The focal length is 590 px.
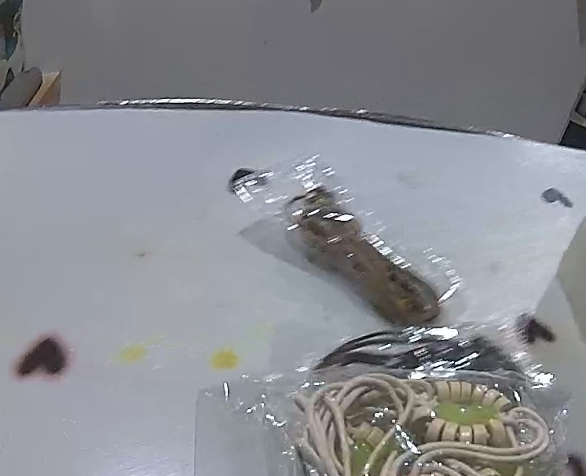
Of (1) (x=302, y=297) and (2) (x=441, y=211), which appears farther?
(2) (x=441, y=211)

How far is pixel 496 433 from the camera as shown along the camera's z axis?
0.441 ft

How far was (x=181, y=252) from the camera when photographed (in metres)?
0.37

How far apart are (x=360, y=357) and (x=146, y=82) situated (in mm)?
987

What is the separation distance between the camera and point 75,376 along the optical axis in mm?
290

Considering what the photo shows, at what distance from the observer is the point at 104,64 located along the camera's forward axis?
110.2cm

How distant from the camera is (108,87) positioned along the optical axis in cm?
113.3

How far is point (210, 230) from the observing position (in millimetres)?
387

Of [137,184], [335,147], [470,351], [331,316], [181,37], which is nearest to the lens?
[470,351]

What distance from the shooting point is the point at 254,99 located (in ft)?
3.82

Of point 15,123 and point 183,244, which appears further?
point 15,123

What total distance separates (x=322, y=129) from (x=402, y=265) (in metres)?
0.17

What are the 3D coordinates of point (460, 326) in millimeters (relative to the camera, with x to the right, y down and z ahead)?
(101, 53, 341)

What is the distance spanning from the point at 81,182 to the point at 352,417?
0.34 m

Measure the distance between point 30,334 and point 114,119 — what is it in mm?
239

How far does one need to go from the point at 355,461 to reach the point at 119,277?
0.25 m

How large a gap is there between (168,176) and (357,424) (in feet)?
1.06

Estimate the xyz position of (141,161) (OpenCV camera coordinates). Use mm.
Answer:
(-118, -62, 444)

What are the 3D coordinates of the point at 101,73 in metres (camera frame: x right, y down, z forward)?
(-0.389, -0.340, 1.110)

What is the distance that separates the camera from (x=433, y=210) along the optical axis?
1.415 ft

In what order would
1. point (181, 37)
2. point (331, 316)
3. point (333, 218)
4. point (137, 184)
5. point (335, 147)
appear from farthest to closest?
point (181, 37) → point (335, 147) → point (137, 184) → point (333, 218) → point (331, 316)

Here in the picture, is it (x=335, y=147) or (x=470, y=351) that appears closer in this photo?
(x=470, y=351)

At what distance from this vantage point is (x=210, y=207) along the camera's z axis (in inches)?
15.96
